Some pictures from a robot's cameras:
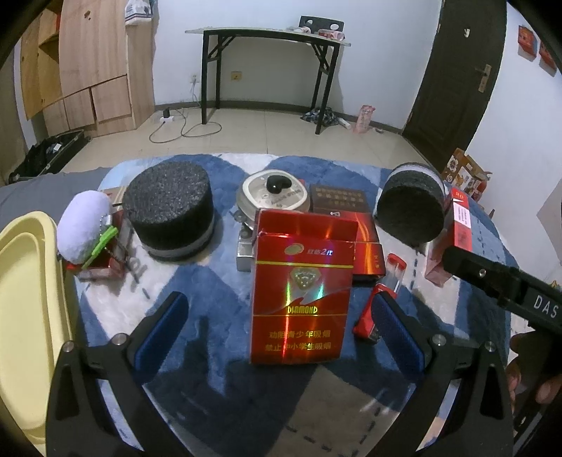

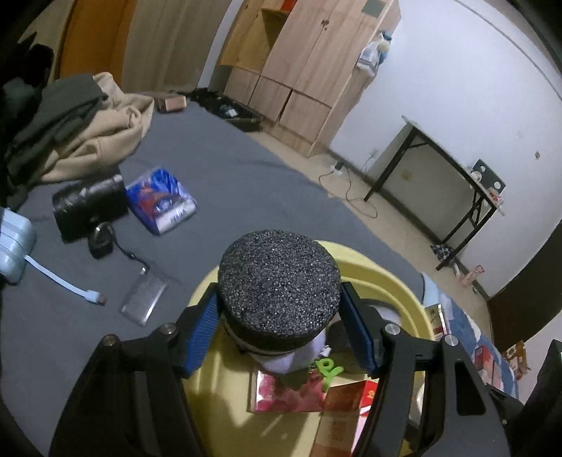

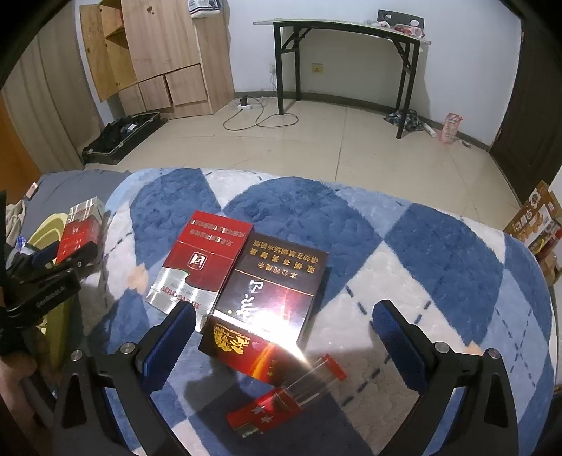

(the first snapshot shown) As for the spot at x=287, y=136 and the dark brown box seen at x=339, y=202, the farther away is the spot at x=287, y=136.
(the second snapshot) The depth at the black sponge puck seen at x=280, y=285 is 10.0 centimeters.
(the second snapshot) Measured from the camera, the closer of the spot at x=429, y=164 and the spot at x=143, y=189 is the spot at x=143, y=189.
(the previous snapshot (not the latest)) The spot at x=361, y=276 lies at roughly 22.4 centimeters from the camera.
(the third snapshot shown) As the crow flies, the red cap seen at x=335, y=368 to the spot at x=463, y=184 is 142.2 centimeters.
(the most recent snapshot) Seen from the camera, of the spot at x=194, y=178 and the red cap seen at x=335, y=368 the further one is the spot at x=194, y=178.
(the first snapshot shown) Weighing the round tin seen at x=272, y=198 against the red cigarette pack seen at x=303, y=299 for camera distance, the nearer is the red cigarette pack.
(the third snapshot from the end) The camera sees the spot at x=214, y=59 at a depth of 115.3 centimeters.
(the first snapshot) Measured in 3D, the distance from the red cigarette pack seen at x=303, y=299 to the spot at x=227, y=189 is 15.5 centimeters.
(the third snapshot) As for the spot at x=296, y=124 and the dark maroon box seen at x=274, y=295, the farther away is the spot at x=296, y=124.
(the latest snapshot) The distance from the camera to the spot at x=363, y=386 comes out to 11.8 centimeters.
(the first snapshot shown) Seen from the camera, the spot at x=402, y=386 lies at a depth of 12.5 centimeters.
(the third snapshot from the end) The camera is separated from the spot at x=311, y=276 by 12.2 centimeters.
